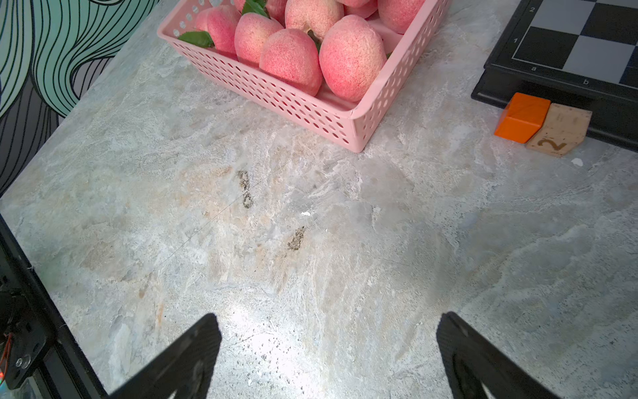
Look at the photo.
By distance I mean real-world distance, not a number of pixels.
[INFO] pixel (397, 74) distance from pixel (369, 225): 0.152m.
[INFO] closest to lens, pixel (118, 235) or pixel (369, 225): Pixel (369, 225).
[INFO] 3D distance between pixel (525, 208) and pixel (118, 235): 0.514m.
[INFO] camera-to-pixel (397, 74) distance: 0.236m.
